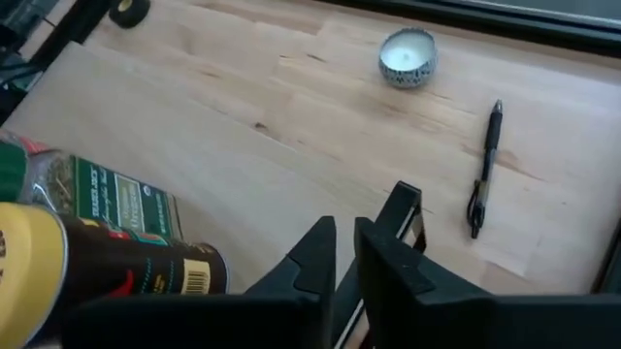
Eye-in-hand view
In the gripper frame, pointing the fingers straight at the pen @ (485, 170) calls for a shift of 15.1 centimeters to the right and 4.5 centimeters down.
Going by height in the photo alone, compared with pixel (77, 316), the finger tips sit higher.
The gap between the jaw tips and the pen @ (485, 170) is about 24.6 centimeters.
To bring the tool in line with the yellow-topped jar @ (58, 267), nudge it left.
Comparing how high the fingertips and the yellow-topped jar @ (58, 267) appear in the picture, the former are higher.
